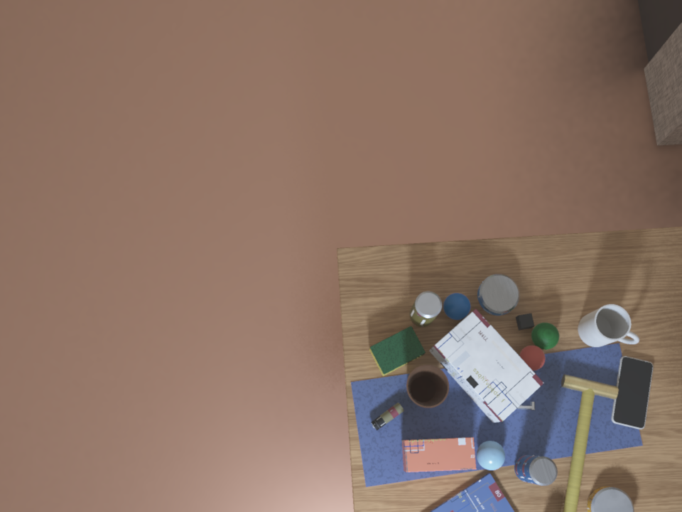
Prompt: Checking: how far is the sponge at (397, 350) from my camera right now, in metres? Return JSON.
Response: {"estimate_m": 1.57}

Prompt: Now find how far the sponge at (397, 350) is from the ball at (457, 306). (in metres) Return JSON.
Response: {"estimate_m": 0.15}

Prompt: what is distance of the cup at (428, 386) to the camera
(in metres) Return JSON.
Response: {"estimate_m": 1.59}

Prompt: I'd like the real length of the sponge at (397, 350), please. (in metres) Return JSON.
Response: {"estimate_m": 0.10}

